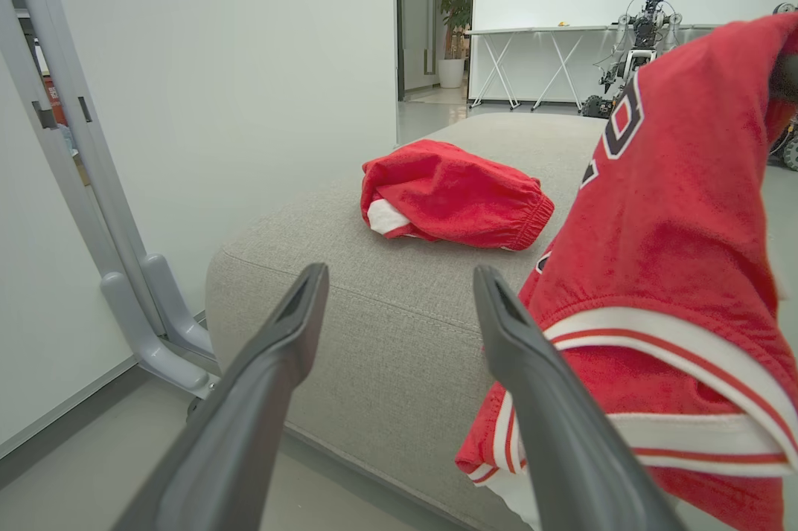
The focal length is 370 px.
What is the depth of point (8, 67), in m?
0.422
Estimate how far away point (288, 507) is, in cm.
48.3
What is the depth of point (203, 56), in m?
0.639
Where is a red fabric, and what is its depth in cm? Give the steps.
Pixel: (470, 201)
Endpoints: (362, 184), (552, 204)
Apparent size = sqrt((552 - 362)^2 + (204 - 184)^2) = 191 px
Physical size ≈ 18.3 cm
Depth = focal length * physical size / apparent size = 370 * 18.3 / 191 = 35.5 cm
